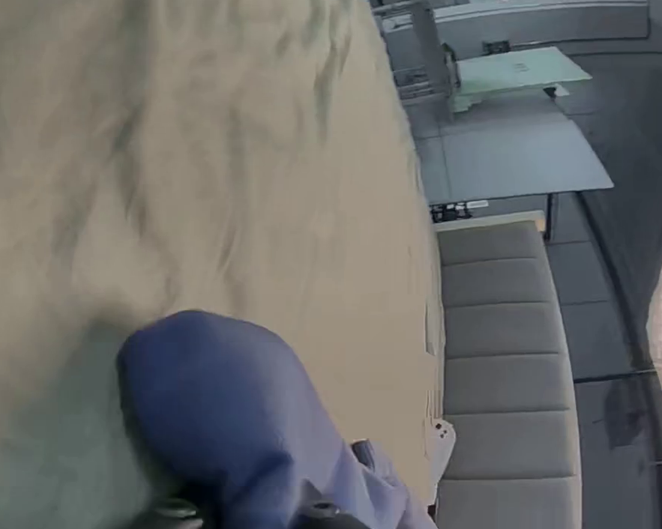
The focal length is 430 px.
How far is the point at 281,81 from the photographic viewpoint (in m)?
0.295

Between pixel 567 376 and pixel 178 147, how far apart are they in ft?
3.506

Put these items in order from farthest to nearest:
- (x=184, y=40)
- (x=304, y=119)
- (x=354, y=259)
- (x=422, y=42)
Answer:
(x=422, y=42), (x=354, y=259), (x=304, y=119), (x=184, y=40)

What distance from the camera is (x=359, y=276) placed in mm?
434

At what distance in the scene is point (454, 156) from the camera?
338.6cm

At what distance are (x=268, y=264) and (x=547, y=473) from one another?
2.908 ft

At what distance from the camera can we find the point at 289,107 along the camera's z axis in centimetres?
30.1

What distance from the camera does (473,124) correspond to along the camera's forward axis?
3.744 m

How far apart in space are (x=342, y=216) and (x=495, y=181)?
9.576ft

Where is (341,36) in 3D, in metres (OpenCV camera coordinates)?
(0.025, -0.315, 0.544)

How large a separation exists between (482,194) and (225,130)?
117.58 inches

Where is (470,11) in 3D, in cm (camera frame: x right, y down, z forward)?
(211.6, -358.0, 531.3)

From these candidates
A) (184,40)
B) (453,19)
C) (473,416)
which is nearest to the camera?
(184,40)

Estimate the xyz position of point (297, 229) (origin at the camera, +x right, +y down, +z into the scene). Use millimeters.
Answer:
(-22, -24, 287)

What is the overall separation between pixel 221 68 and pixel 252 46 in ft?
0.187

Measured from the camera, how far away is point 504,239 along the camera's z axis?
1269mm

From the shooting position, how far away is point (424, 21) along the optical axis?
278.9cm

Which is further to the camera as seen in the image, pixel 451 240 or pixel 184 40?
pixel 451 240

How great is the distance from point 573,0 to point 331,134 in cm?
681.4

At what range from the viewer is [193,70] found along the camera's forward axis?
0.185 meters

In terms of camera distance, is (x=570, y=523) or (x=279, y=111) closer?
(x=279, y=111)

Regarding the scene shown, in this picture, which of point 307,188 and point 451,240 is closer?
point 307,188

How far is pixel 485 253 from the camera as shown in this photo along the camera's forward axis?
4.117ft
